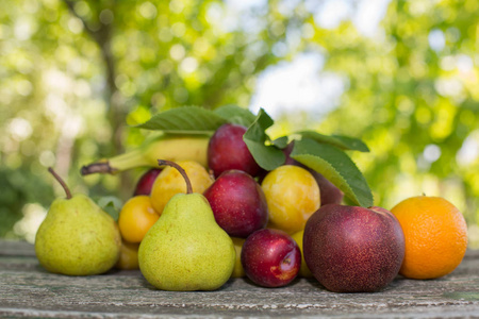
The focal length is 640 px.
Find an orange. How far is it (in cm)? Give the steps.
Pixel: (431, 236)
Opposite edges: (426, 196), (435, 276)
Span in pixels = √((435 − 426)² + (276 − 196)²) = 81 px
Physical span ≈ 6.9 cm
Depth = focal length × physical span ÷ span in pixels = 640 × 6.9 ÷ 81 = 54.5 cm
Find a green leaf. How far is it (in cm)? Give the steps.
Pixel: (185, 120)
Opposite edges: (136, 126), (227, 120)
Span in pixels = √((227 − 136)² + (126 − 120)²) = 91 px
Physical span ≈ 8.7 cm
Depth = focal length × physical span ÷ span in pixels = 640 × 8.7 ÷ 91 = 61.2 cm
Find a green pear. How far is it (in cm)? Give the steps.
Pixel: (186, 246)
Opposite edges: (179, 166), (191, 290)
Span in pixels = √((191 − 179)² + (290 − 166)²) = 125 px
Physical span ≈ 9.7 cm
Depth = focal length × physical span ÷ span in pixels = 640 × 9.7 ÷ 125 = 49.7 cm
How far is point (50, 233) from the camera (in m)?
0.56
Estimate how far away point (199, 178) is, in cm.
57.4
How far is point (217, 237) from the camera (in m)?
0.51
